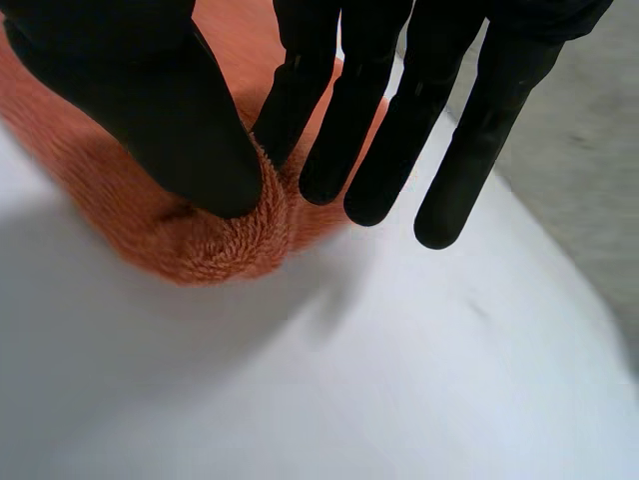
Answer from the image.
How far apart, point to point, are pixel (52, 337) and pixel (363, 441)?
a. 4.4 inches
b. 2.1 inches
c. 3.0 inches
a
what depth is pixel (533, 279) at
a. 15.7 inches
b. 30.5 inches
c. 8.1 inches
a
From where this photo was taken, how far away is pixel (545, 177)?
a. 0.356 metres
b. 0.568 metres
b
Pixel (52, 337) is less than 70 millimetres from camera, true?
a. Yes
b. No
b
